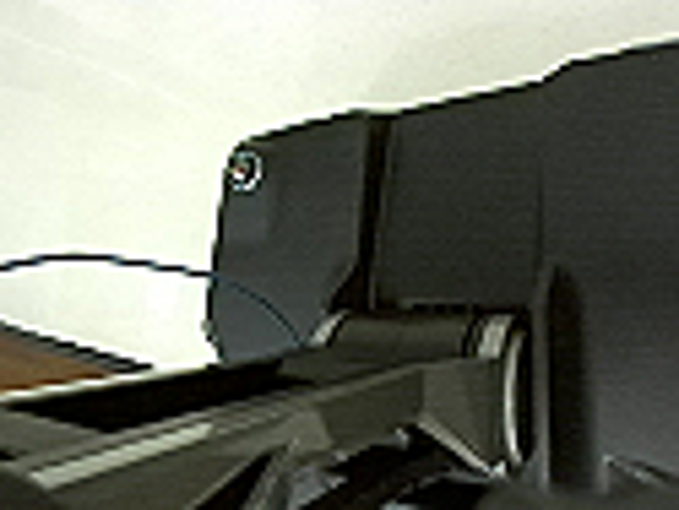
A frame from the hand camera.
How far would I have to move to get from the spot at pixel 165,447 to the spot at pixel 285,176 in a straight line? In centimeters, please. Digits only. 47.6
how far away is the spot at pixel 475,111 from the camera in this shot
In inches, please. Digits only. 20.8
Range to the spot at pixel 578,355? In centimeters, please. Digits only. 37.5
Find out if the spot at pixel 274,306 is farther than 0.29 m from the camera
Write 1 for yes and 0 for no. 1
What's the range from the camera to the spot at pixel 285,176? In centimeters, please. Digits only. 60.6
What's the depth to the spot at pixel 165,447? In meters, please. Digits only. 0.157
